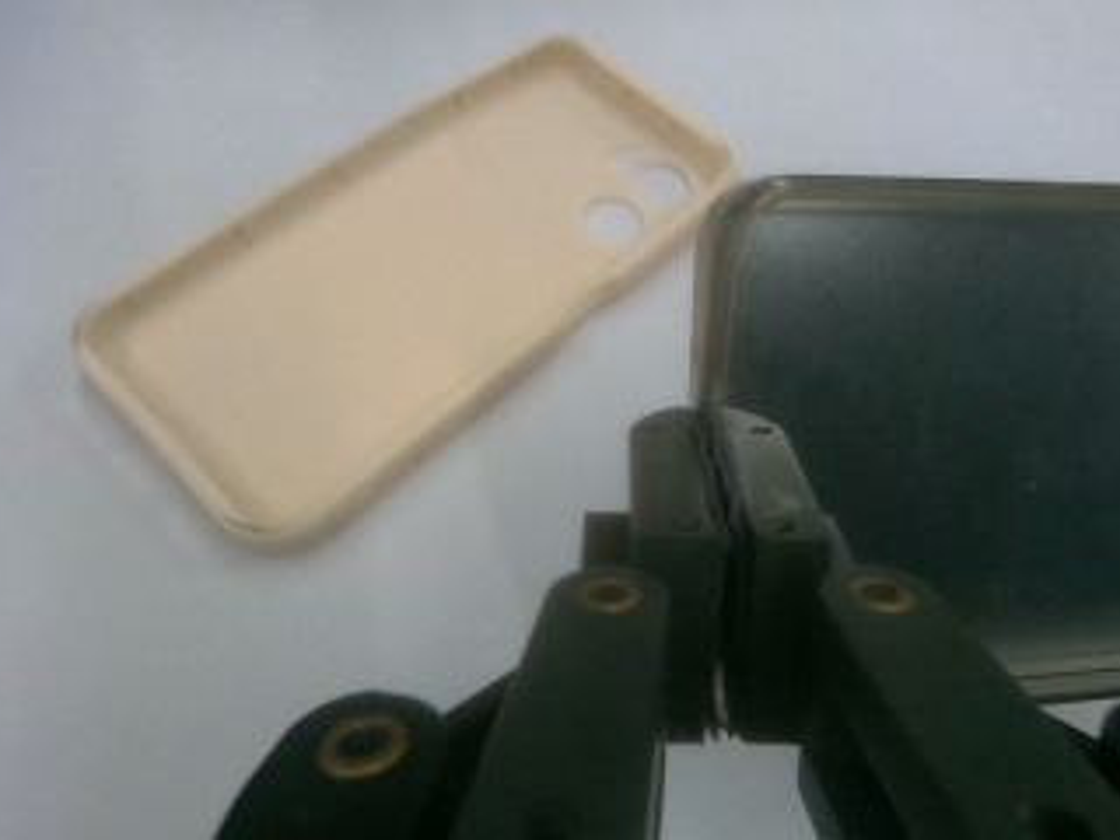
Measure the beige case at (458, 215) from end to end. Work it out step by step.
Actual size ≈ 16.9 cm
Edges: (164, 457), (625, 80)
Size in the image = √((625 − 164)² + (457 − 80)²) = 596 px
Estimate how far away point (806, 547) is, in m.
0.071
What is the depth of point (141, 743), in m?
0.152
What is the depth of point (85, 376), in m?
0.183
